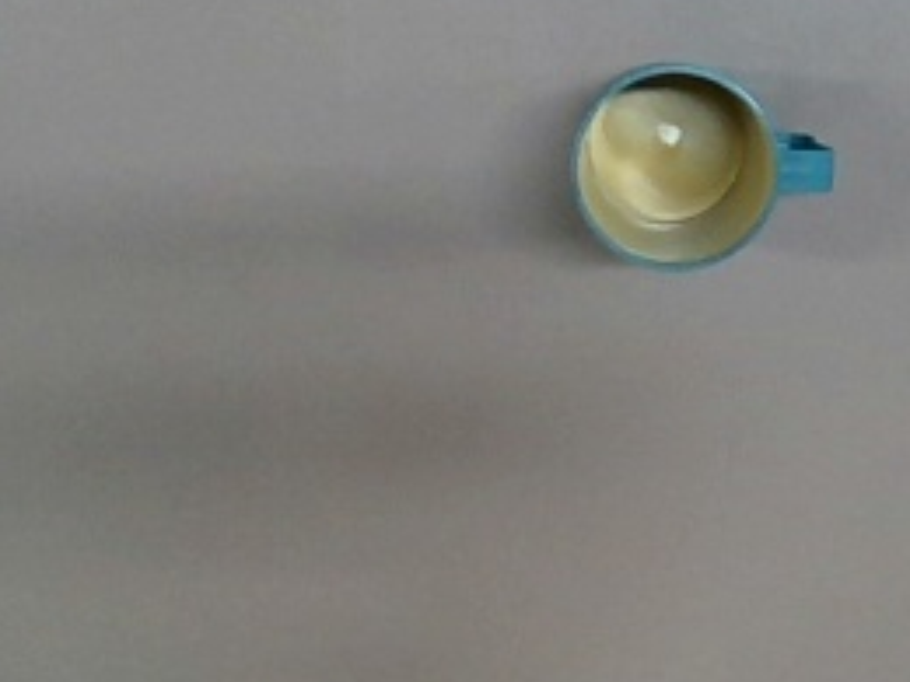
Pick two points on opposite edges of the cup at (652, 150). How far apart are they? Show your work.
Real size ≈ 9.6 cm
Edges: (591, 105), (757, 227)
Size in the image = √((757 − 591)² + (227 − 105)²) = 206 px
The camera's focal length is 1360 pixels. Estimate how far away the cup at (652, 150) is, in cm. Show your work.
Depth = focal length × real size ÷ size in the image = 1360 × 9.6 ÷ 206 = 63.4 cm
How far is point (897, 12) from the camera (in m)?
0.614
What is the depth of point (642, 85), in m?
0.622
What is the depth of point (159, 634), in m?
0.675
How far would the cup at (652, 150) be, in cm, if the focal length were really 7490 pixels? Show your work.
Depth = focal length × real size ÷ size in the image = 7490 × 9.6 ÷ 206 = 349.0 cm
